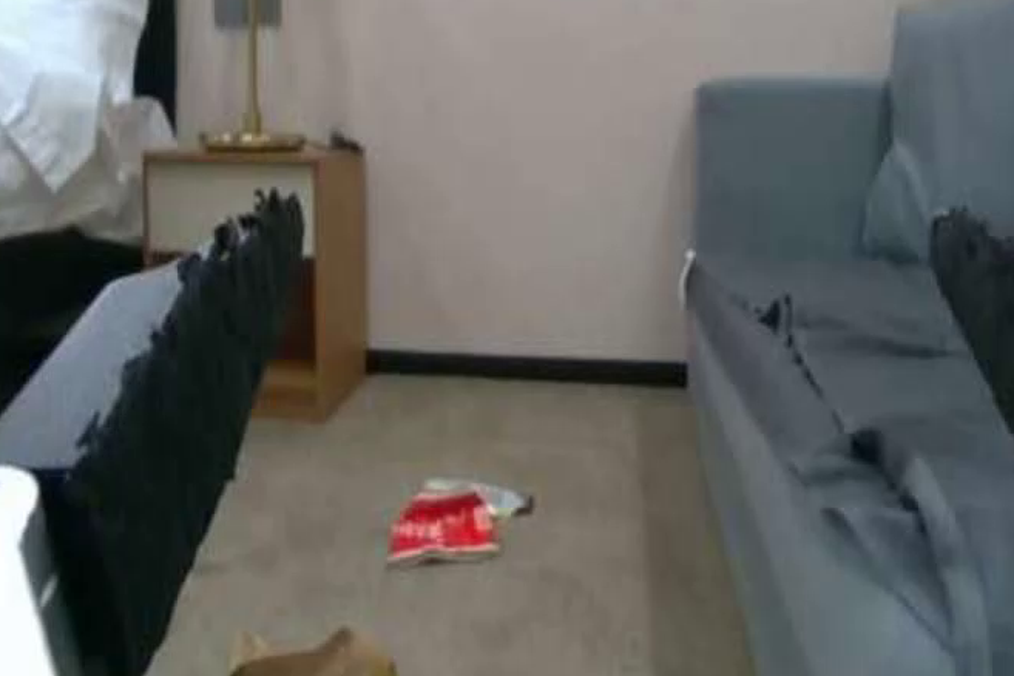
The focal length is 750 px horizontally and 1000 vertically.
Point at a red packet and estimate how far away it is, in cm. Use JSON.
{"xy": [442, 527], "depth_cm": 118.7}
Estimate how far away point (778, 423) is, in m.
0.703
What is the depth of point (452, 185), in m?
1.943
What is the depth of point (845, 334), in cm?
85.7
